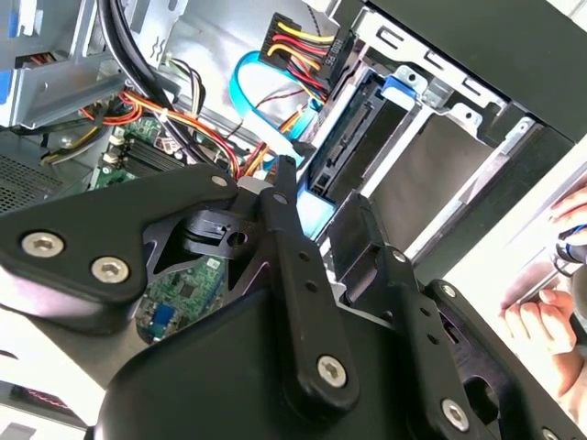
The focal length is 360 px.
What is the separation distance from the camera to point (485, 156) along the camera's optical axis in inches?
7.64

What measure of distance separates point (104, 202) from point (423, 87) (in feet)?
0.506

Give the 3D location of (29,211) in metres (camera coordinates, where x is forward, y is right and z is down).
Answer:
(0.071, -0.052, -0.001)

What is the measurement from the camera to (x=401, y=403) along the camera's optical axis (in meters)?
0.073

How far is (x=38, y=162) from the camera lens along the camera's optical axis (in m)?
0.338

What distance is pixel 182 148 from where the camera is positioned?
27.8 cm

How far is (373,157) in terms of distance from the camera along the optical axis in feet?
0.661

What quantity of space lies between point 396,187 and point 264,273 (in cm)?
25.6

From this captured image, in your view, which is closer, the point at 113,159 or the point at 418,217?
the point at 418,217

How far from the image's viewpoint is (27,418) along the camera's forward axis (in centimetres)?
30.7

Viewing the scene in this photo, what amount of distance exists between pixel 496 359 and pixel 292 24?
160 mm

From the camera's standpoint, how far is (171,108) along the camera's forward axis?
0.835 ft

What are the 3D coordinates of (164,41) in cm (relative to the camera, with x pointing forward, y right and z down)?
(26.1, -9.3, -12.8)

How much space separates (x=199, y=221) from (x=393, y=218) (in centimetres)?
22.6

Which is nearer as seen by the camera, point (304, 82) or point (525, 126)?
point (525, 126)

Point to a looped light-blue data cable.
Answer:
(236, 90)

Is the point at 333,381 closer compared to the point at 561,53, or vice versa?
the point at 333,381

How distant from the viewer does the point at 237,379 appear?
63mm
